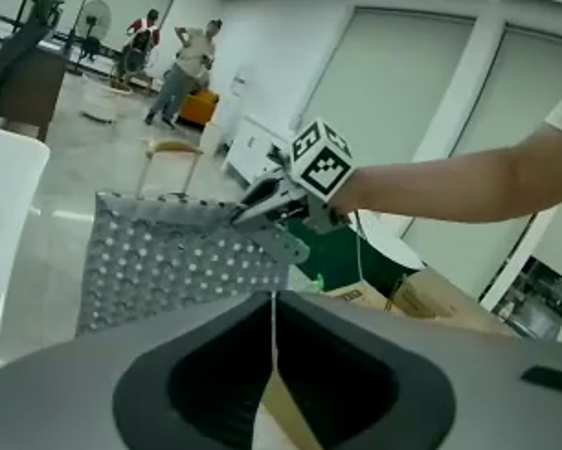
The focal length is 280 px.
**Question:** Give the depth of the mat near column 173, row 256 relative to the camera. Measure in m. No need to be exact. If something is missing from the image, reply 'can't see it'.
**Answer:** 0.4 m

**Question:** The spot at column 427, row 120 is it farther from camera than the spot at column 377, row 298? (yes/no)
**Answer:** Yes

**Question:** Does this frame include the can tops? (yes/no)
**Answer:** No

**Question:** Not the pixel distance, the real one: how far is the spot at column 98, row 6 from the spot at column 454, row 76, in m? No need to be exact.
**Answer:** 5.6 m

